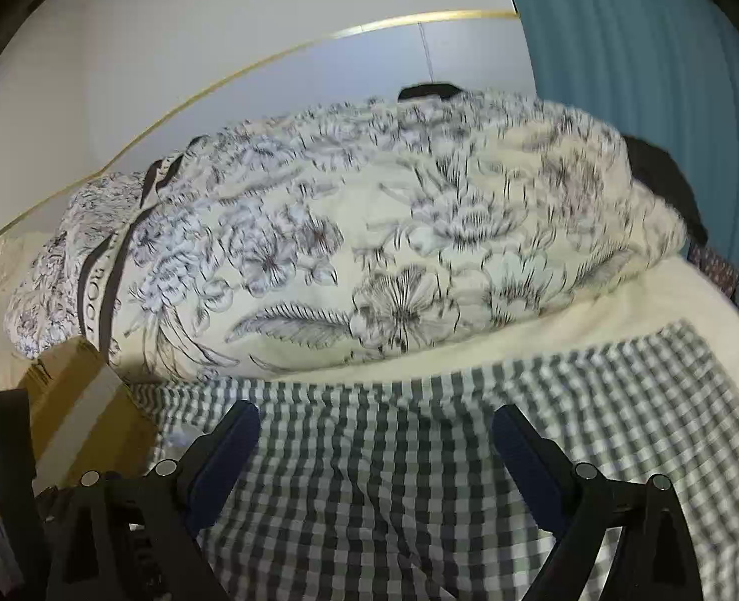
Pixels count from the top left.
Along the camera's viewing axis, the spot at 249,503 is 19.9 cm out.
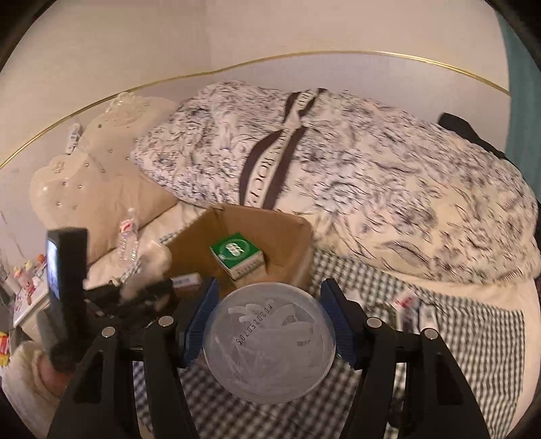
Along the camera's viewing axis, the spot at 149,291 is 19.4 cm out.
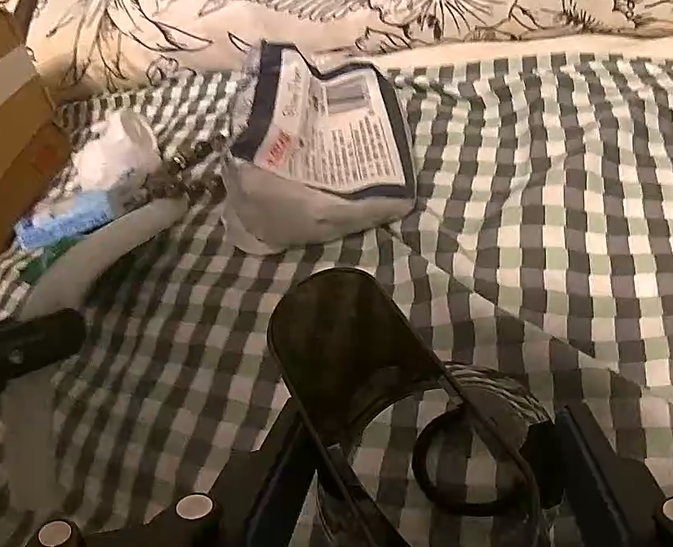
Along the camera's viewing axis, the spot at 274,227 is 20.8 cm out.
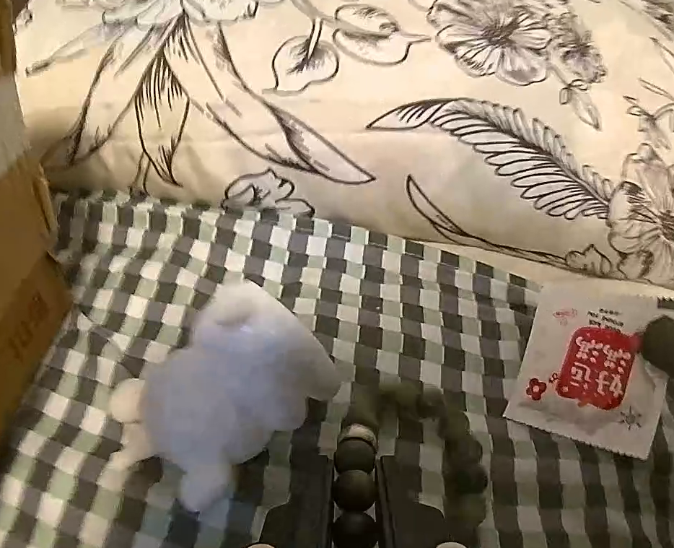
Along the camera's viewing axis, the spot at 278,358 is 12.2 cm out.
